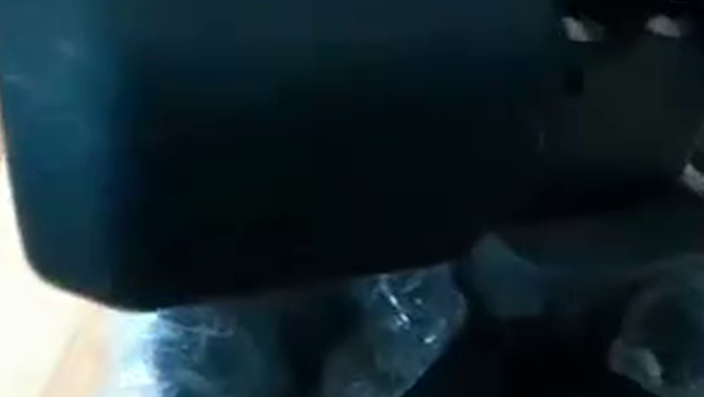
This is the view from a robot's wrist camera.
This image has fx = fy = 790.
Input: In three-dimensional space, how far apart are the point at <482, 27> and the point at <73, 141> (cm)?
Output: 3.6cm.
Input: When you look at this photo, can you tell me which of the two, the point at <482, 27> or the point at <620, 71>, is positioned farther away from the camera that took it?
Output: The point at <620, 71>.
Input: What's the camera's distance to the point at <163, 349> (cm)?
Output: 11.1cm.
